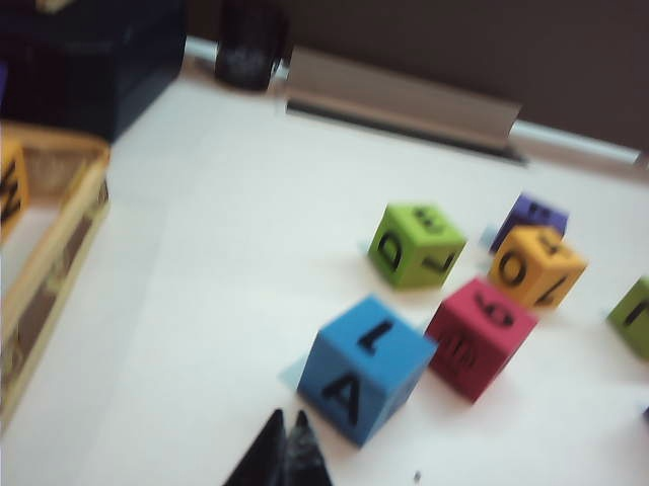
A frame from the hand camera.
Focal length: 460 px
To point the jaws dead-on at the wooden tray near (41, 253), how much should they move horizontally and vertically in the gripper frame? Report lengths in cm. It's 14 centimeters left and 4 centimeters down in the gripper's frame.
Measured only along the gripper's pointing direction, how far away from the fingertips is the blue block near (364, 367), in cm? About 11 centimeters along the axis.
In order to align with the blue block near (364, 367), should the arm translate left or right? Going by the photo, right.
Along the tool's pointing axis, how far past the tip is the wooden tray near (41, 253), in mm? Looks like 142 millimeters.
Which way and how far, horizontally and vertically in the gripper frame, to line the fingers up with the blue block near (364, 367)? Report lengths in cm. Aligning the claw with the blue block near (364, 367) in the gripper's frame takes 2 centimeters right and 9 centimeters down.
